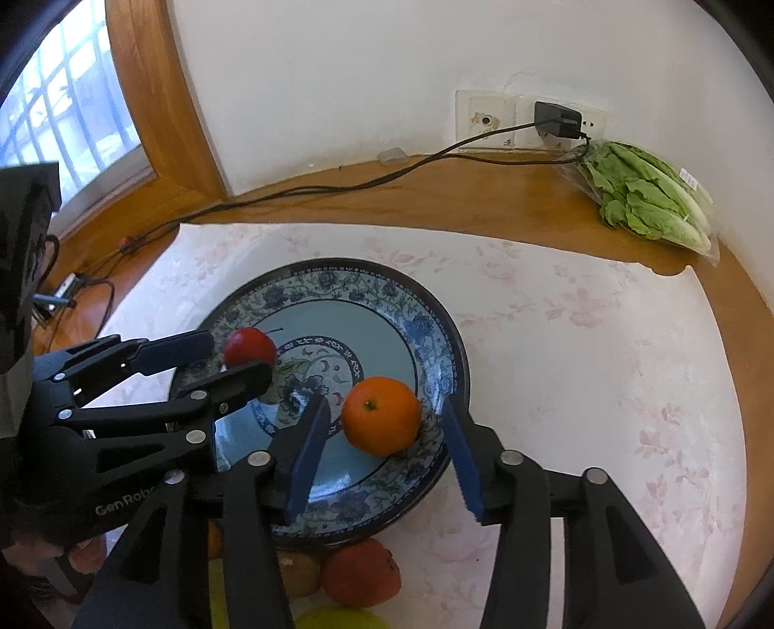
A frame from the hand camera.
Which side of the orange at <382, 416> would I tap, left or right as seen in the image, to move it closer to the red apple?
right
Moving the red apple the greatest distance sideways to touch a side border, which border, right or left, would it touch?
right
